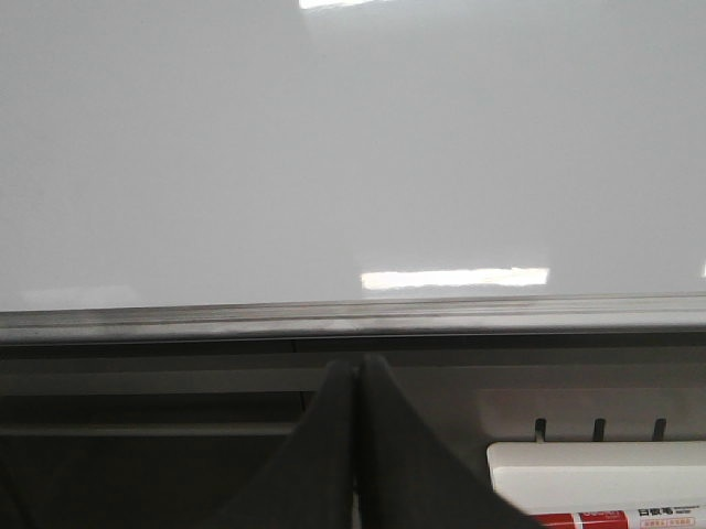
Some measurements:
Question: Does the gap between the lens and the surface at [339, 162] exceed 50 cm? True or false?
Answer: false

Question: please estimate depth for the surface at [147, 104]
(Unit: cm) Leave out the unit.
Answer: 34.8

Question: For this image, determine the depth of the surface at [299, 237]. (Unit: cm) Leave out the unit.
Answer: 32.9

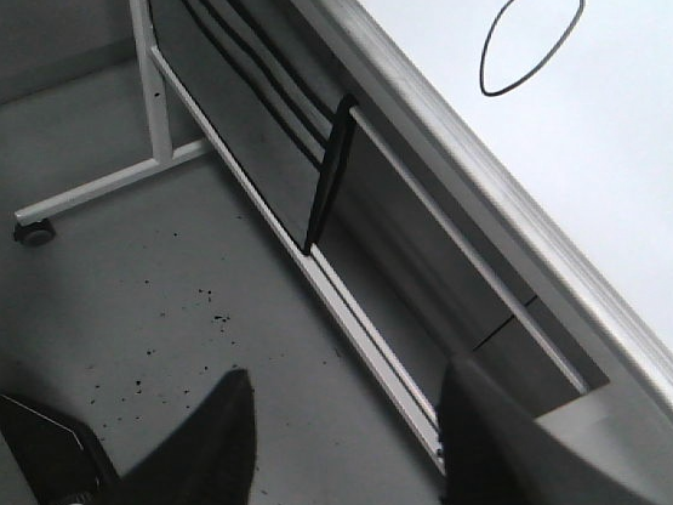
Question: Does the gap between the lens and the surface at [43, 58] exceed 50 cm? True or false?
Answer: true

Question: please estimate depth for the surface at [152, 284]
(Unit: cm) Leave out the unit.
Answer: 114.5

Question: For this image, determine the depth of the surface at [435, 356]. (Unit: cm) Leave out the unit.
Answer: 114.5

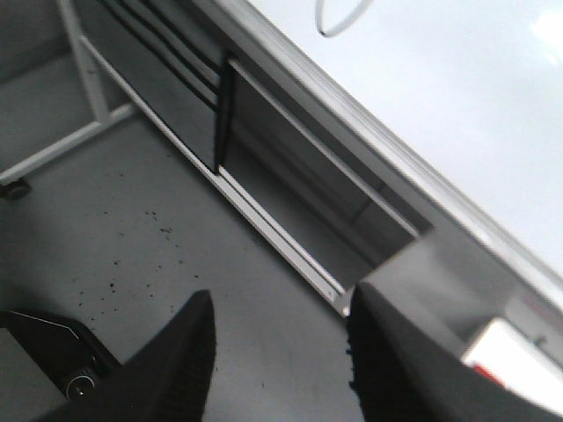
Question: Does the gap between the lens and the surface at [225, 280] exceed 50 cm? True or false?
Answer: true

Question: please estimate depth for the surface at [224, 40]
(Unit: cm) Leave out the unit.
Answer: 47.5

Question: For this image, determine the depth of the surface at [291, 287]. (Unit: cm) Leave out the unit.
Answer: 109.8

